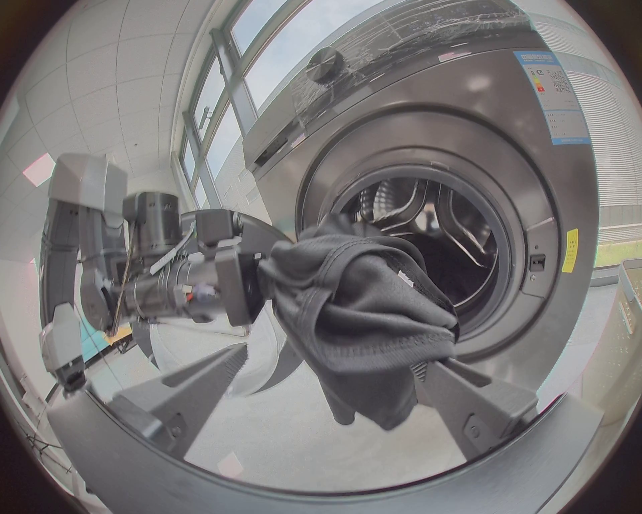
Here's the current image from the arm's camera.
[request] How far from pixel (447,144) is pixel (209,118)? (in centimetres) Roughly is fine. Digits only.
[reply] 245
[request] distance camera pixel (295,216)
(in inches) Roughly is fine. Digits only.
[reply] 14
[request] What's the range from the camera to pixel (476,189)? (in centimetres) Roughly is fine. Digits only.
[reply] 15
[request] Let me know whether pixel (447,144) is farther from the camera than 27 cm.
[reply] Nope
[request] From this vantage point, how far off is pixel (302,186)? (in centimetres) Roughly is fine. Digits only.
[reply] 31
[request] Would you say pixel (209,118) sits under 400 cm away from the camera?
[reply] Yep
